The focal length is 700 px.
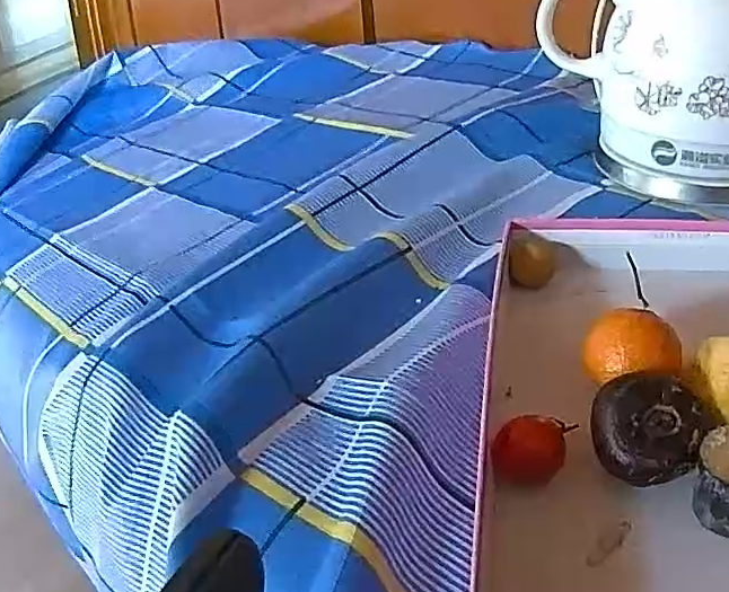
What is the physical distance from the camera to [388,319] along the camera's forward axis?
1.168 feet

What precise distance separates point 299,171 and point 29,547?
86.3 centimetres

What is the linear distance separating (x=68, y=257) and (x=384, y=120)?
11.74 inches

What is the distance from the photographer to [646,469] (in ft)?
0.74

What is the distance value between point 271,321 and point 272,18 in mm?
822

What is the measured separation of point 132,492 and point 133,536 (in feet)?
0.06

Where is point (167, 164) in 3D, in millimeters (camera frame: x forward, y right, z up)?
(616, -185, 119)

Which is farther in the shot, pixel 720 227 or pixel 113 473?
pixel 720 227

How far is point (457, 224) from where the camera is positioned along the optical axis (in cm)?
41.7

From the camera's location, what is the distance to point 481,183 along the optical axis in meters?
0.45

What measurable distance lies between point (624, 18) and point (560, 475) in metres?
0.32

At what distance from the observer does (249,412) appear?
0.30 m

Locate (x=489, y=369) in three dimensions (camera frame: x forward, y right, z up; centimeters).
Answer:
(26.5, 4.8, -2.9)

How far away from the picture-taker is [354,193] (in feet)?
1.52

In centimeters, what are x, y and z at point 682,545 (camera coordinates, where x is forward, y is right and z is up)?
(21.1, 10.7, -8.8)

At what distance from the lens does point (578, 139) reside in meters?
0.52

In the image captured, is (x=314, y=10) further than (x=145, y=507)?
Yes

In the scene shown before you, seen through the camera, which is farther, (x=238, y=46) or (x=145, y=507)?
(x=238, y=46)

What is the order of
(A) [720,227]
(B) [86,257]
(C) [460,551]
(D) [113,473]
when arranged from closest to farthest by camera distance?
(C) [460,551], (D) [113,473], (A) [720,227], (B) [86,257]

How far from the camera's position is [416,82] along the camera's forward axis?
70.8 centimetres

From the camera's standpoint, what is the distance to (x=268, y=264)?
1.342 feet

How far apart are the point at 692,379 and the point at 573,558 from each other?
8.9 cm

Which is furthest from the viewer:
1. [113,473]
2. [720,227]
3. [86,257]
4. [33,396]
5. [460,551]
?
[86,257]
